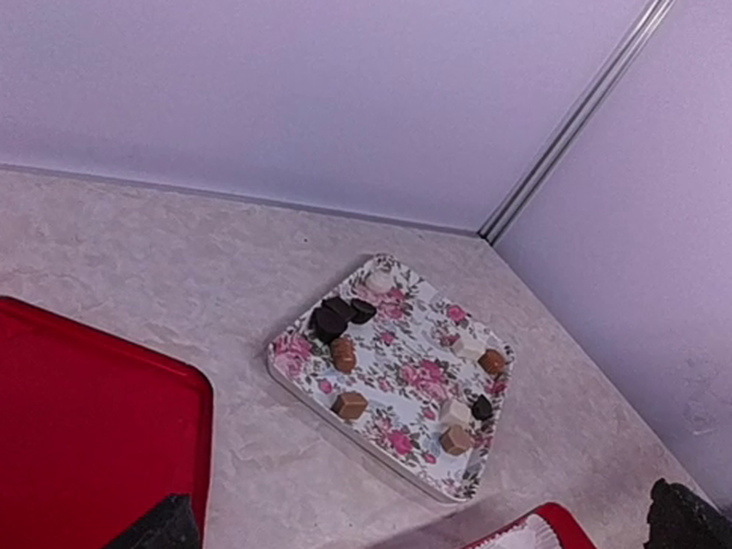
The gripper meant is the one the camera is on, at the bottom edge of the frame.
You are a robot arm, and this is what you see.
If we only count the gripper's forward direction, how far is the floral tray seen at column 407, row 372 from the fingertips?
approx. 35.9 centimeters
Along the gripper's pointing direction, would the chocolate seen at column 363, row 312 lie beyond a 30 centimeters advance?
yes
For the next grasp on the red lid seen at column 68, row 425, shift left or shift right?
left
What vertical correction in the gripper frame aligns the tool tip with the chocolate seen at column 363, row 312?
19.4 centimeters down
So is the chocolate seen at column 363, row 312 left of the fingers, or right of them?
left
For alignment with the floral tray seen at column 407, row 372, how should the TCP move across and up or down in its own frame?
0.9 centimeters to the left and 24.2 centimeters down
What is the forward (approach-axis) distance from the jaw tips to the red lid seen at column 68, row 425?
approx. 13.9 centimeters
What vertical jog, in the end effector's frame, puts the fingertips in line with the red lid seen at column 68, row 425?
12.5 centimeters down
